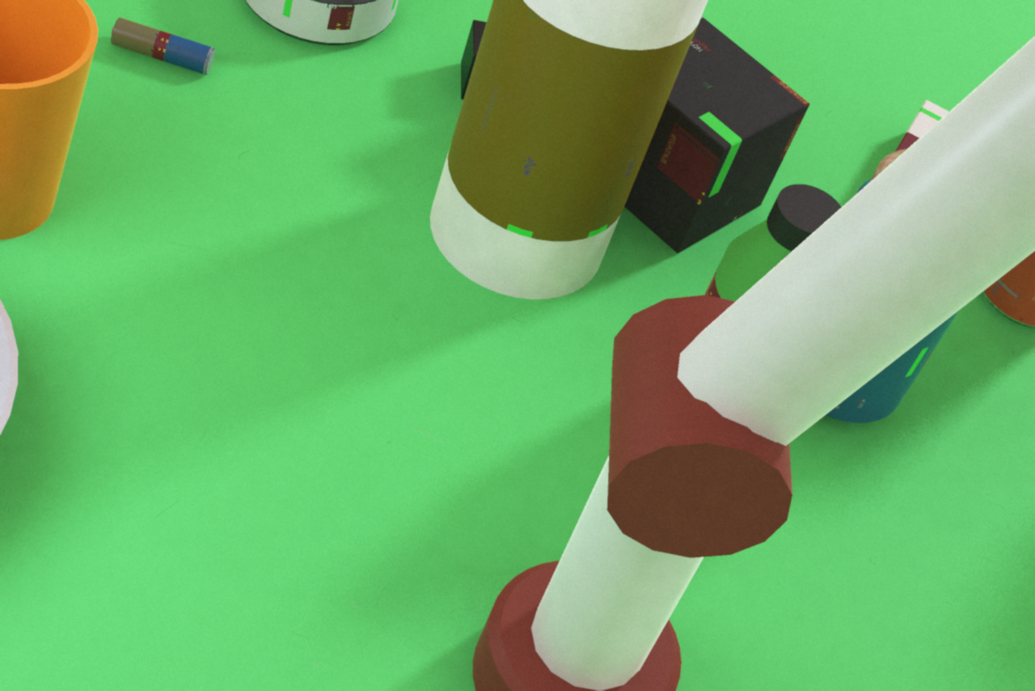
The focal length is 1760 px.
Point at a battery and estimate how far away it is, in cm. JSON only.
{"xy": [162, 45], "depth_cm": 87.9}
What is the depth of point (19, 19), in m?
0.770
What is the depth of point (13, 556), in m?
0.681
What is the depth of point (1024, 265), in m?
0.894
